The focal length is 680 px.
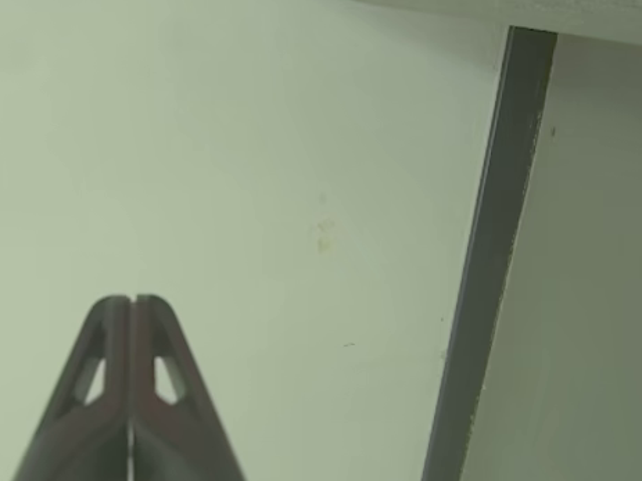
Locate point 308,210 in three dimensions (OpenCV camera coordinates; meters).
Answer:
(-0.013, -0.030, 0.682)

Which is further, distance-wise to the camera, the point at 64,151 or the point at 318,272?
the point at 318,272

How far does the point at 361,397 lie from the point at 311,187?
26.8cm

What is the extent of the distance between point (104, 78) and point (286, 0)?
0.164 meters

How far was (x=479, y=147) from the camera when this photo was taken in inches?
28.59

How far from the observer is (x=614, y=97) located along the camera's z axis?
2.144 ft

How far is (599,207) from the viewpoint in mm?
676

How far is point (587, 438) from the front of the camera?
700mm

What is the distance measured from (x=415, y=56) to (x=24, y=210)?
1.234 ft

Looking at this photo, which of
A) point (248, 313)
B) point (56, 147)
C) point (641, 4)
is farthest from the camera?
point (248, 313)

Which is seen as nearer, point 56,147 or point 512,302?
point 56,147

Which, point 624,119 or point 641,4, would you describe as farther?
point 624,119

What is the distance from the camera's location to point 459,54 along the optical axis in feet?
2.220

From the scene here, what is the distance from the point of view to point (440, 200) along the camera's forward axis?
73.3cm

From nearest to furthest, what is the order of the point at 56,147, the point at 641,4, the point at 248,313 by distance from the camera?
the point at 641,4 → the point at 56,147 → the point at 248,313

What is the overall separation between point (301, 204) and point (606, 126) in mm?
266

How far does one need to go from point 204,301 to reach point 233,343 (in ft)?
0.202

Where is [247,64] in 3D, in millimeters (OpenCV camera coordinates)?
(-64, -152, 604)

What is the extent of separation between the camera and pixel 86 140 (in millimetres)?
575

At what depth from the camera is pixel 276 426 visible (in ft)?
2.548

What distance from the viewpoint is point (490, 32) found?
0.677 m

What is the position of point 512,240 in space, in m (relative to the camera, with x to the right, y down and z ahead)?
(0.195, 0.002, 0.781)

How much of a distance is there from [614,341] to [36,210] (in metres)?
0.525
